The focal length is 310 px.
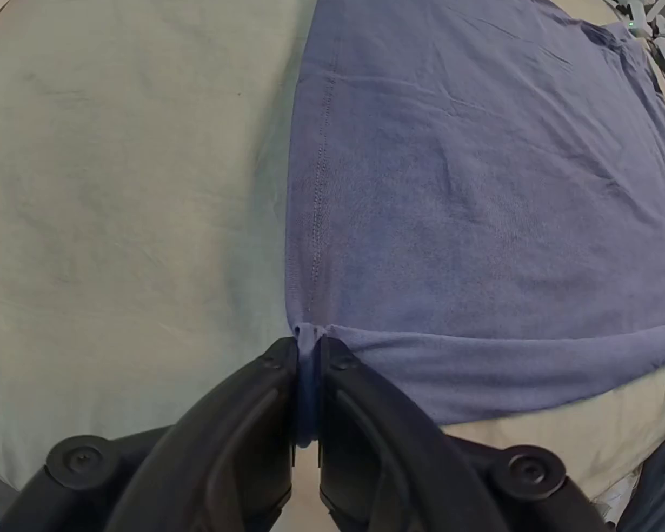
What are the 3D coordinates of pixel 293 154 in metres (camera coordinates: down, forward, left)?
(-0.055, 0.146, 0.019)

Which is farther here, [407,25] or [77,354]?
[407,25]

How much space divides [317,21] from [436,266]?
18.0 cm

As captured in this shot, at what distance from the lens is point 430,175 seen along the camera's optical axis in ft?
0.521

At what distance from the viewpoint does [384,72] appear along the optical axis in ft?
0.536

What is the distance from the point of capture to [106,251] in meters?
0.120

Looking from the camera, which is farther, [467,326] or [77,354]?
[467,326]

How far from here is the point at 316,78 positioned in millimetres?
155

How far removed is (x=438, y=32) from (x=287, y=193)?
0.613 feet

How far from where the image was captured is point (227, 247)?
0.134 m

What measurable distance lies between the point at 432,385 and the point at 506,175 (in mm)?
132

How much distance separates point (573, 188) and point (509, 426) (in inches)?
6.68

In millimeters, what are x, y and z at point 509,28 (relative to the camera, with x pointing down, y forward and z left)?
(-228, 210, -187)

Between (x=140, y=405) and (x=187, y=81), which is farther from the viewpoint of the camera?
(x=187, y=81)

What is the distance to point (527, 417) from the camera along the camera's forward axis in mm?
164

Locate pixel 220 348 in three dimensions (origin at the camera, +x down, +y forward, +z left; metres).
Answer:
(0.038, 0.128, 0.048)

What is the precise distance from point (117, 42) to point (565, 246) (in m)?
0.350

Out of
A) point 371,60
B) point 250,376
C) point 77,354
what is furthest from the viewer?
point 371,60

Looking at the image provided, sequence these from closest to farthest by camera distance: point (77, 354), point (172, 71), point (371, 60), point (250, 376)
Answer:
point (250, 376) < point (77, 354) < point (172, 71) < point (371, 60)

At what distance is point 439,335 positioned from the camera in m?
0.151

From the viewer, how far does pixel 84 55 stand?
0.434 ft

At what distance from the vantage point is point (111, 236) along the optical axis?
0.121 m

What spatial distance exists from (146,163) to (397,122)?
0.455 ft
